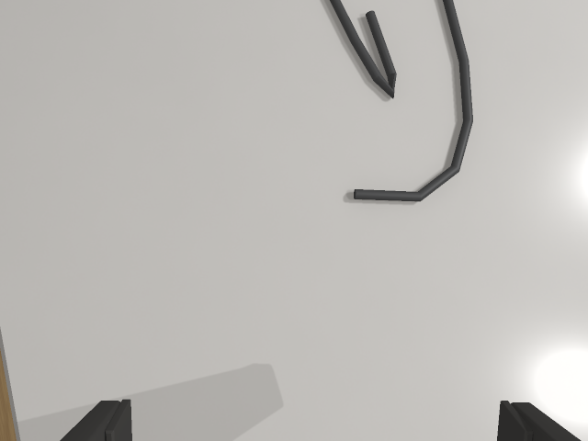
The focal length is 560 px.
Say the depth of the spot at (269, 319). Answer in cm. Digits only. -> 20.9
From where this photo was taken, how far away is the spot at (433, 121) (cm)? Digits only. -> 23.3
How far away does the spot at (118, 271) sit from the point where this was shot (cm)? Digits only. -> 20.7
